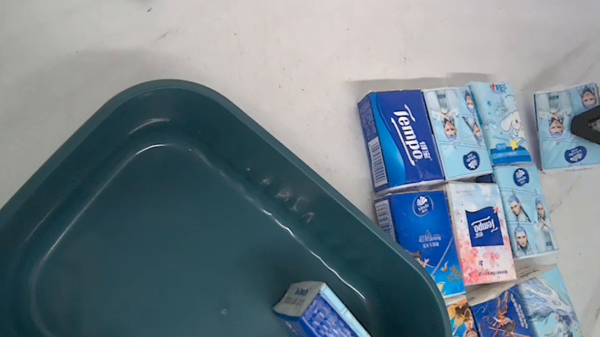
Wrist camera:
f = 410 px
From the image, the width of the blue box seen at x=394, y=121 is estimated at 5.3 cm.
